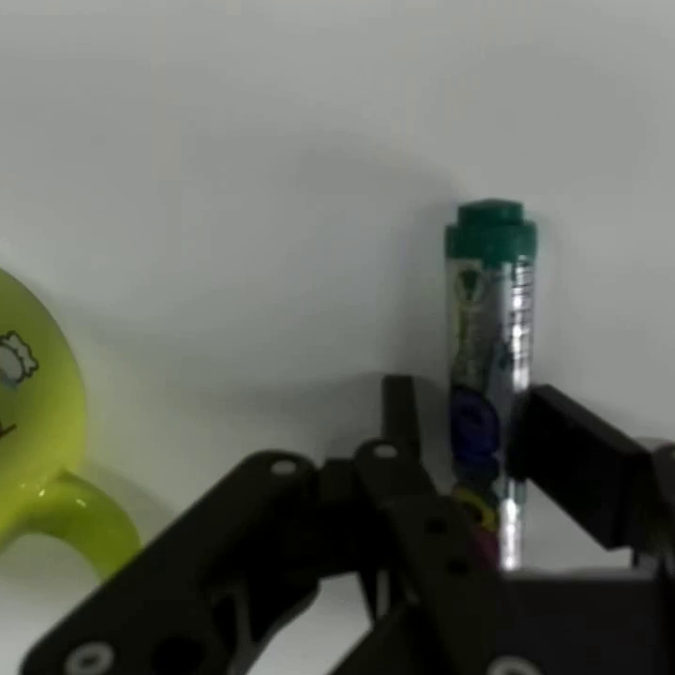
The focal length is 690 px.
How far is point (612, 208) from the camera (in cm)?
15.8
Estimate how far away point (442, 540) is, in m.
0.094
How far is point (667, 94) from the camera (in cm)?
15.1
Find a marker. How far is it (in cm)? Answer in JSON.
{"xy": [493, 235], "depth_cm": 14.2}
